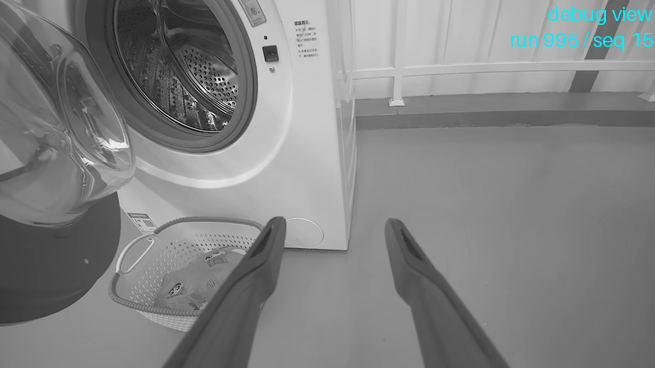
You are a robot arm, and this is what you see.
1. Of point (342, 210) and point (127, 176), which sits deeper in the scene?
point (342, 210)
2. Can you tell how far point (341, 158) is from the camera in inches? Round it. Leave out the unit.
18
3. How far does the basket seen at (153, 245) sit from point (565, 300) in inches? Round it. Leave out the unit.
33
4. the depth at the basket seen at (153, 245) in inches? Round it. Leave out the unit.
22
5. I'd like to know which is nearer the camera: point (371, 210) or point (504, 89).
point (371, 210)
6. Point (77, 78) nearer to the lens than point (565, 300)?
yes
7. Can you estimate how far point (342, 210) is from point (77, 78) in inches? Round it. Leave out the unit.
17
